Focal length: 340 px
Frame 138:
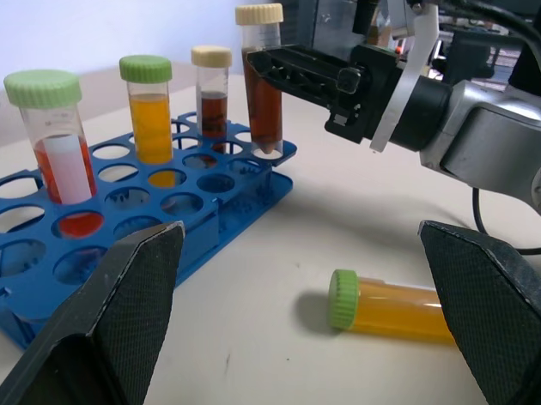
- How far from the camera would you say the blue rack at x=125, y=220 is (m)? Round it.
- 0.21 meters
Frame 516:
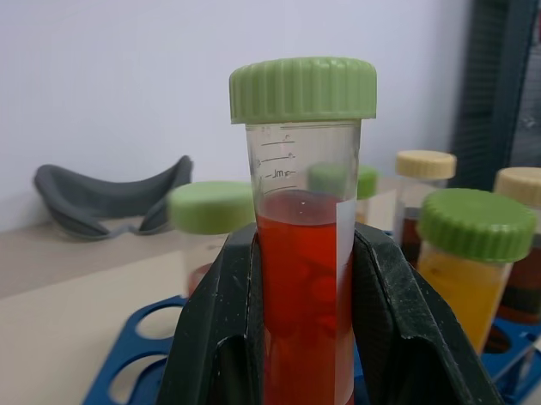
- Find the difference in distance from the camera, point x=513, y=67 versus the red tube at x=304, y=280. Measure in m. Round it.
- 0.80 meters
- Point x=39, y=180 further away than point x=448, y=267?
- yes
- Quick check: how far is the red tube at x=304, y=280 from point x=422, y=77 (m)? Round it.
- 0.92 meters
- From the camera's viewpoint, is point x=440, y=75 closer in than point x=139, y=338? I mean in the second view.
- no
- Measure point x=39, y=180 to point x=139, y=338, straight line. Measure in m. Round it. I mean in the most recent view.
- 0.30 meters
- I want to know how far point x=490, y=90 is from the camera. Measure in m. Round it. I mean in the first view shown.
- 0.21 meters
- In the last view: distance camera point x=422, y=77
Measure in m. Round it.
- 0.85 meters
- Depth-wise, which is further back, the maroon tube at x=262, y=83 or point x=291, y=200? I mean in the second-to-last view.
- point x=291, y=200
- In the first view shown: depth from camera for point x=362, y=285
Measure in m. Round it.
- 0.20 meters
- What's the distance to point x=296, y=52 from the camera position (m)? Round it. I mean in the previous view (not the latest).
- 0.23 meters
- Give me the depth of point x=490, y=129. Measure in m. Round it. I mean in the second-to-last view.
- 0.20 meters
